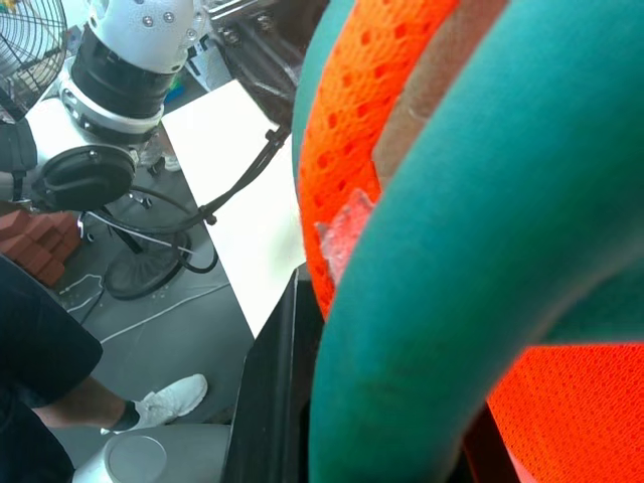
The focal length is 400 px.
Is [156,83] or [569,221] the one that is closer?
[569,221]

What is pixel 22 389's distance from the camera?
0.730 m

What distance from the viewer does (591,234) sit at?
0.044m

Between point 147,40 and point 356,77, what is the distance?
0.203 metres

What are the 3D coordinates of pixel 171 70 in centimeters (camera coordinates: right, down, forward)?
(-8.6, -10.1, 23.4)

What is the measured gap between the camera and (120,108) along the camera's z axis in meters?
0.244

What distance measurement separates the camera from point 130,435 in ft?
1.207

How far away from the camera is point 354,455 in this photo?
53 mm

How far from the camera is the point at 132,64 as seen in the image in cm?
22.5

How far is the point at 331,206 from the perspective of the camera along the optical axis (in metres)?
0.063

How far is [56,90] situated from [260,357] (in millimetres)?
261

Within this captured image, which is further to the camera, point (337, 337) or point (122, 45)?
point (122, 45)

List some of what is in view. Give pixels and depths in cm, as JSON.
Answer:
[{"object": "teal strap", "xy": [474, 252], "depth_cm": 4.5}]

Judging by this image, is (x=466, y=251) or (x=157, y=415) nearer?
(x=466, y=251)

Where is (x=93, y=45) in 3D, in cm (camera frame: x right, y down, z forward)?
(-12.4, -10.9, 21.9)

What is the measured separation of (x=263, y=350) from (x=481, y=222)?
0.043 metres

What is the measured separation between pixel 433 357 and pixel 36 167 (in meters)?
0.280

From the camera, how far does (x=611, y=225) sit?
0.044 m
